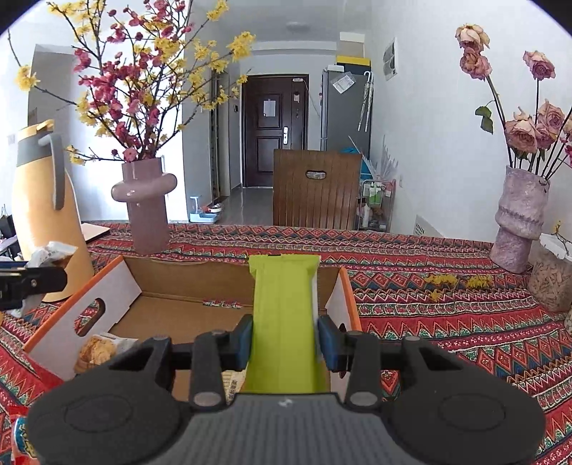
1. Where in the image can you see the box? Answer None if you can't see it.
178,311
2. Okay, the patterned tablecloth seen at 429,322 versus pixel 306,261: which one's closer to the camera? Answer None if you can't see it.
pixel 306,261
